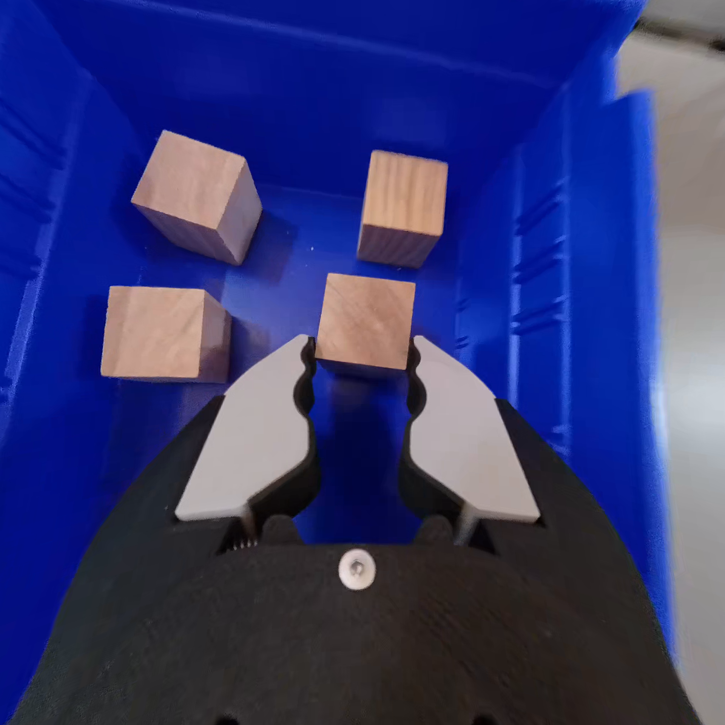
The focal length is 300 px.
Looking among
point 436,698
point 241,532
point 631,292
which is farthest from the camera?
point 631,292

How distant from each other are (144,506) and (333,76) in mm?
162

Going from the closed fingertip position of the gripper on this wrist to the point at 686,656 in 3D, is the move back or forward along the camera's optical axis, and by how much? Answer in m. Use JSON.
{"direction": "forward", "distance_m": 0.032}

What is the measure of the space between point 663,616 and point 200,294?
18.1 centimetres

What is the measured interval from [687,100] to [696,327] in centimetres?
17.4

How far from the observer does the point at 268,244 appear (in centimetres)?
17.7

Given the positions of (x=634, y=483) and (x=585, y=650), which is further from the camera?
(x=634, y=483)

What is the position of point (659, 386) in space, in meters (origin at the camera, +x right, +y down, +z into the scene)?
(0.080, 0.007, 0.082)

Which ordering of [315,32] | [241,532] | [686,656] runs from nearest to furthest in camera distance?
1. [241,532]
2. [315,32]
3. [686,656]

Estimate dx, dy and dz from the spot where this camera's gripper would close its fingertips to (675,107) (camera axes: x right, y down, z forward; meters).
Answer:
(0.232, -0.178, 0.079)

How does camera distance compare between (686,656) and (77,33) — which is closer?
(77,33)

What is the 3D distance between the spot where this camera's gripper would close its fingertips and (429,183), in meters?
0.09

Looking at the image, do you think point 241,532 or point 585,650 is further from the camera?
point 241,532

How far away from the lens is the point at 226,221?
0.466 ft

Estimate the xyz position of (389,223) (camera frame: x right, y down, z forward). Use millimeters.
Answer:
(13, -67, 146)

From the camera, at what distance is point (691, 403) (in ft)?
0.65

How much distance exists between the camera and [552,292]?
116 millimetres

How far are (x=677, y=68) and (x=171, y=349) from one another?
0.40 meters

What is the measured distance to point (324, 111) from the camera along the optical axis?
138mm

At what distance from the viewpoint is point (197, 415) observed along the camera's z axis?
8.5 centimetres

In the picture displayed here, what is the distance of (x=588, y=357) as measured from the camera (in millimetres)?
100

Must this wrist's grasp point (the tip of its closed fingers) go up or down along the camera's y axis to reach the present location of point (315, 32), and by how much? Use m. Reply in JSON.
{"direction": "up", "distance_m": 0.111}

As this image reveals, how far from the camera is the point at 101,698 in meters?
0.04

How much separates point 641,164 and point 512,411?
0.274 ft

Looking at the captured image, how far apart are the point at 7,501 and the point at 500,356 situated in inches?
8.01

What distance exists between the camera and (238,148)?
15.9 cm

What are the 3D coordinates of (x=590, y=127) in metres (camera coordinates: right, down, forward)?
(0.080, -0.083, 0.107)
